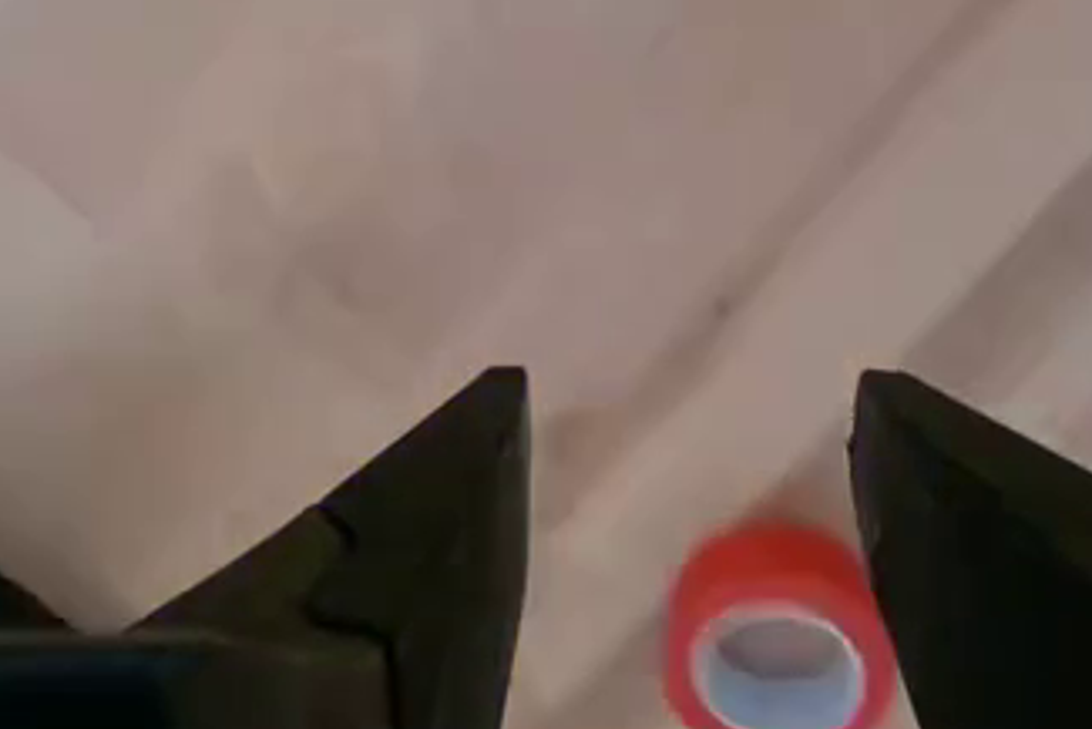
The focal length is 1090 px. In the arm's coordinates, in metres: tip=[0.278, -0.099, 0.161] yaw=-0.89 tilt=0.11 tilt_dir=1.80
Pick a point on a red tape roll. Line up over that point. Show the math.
Red tape roll: at (781, 656)
Where the gripper would land: (696, 89)
Error right in the picture ≈ 0.027 m
Error up in the picture ≈ -0.159 m
Picture right, in the arm's axes = (cos(yaw), sin(yaw)) = (cos(-0.89), sin(-0.89)) = (0.629, -0.777)
Picture up, in the arm's axes = (-sin(yaw), cos(yaw)) = (0.777, 0.629)
Move = error right · picture right + error up · picture up = 0.027 · (0.629, -0.777) + (-0.159) · (0.777, 0.629) = (-0.107, -0.121) m
Goal = tip + move = (0.278, -0.099) + (-0.107, -0.121) = (0.171, -0.220) m
Distance to move = √((-0.107)² + (-0.121)²) = 0.162 m
Lined up before the move (within 0.02 m)? 0.162 ≥ 0.02, so no
